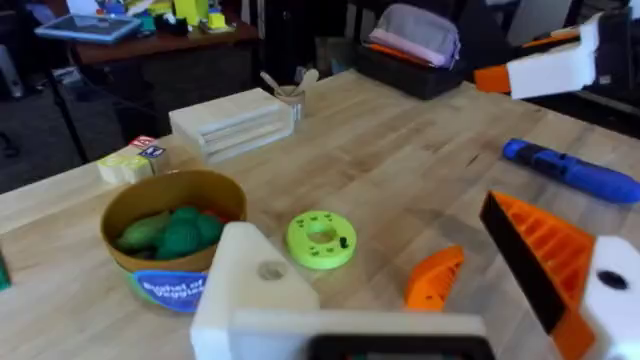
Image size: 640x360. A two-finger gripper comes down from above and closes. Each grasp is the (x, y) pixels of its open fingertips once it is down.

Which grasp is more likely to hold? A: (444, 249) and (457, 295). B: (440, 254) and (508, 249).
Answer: A

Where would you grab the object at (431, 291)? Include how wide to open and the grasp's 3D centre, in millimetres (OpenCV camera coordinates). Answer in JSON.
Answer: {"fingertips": [[412, 260], [463, 282]], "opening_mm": 54, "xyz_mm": [125, 91, 380]}

